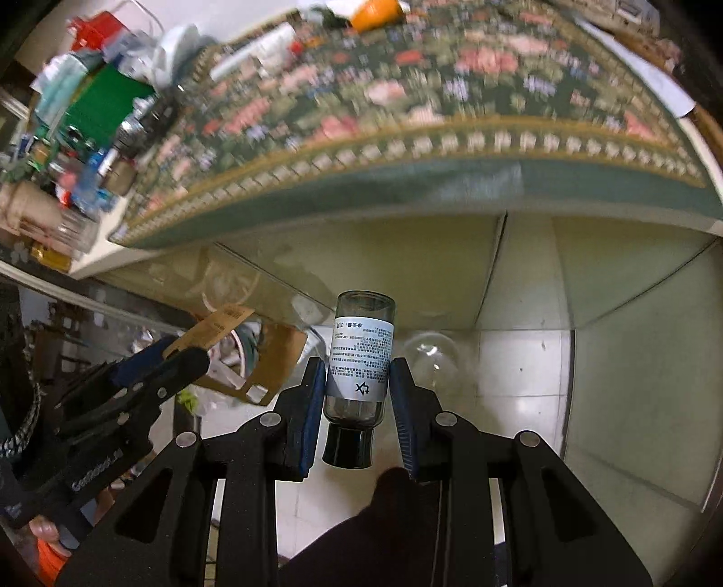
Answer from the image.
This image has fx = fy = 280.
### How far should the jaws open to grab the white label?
24 millimetres

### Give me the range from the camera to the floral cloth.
147 millimetres

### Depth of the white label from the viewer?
108 millimetres

